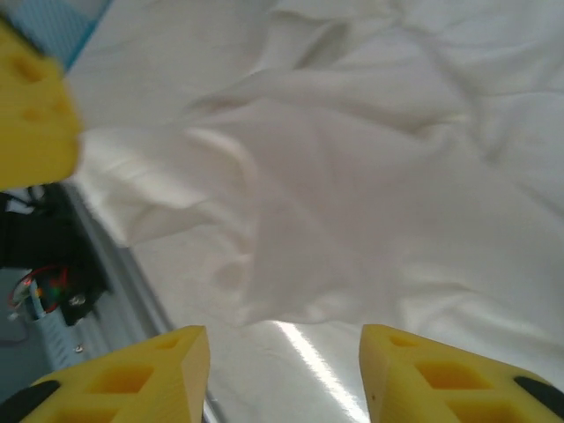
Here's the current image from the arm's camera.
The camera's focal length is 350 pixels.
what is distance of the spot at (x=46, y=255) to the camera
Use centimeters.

37.6 centimeters

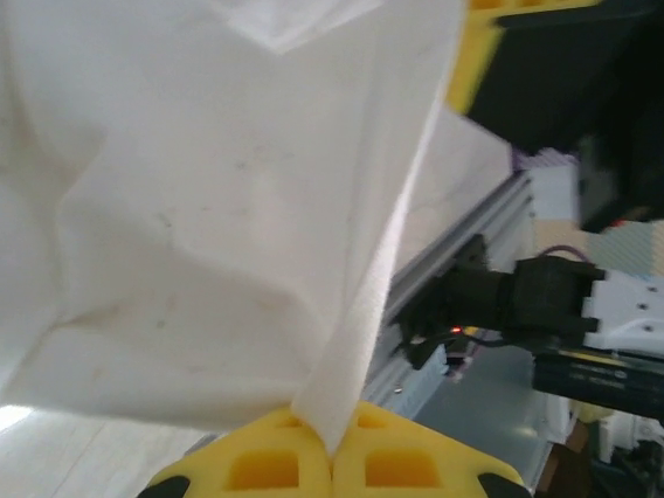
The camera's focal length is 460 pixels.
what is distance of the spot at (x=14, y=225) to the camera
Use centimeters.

19.3 centimeters

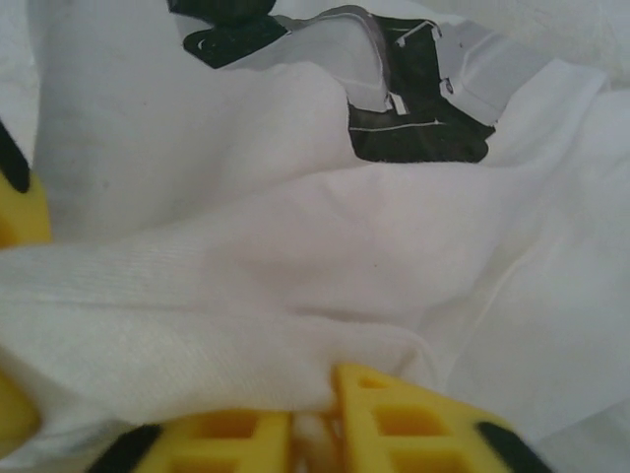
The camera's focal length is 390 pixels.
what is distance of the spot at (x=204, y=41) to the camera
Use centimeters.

17.3 centimeters

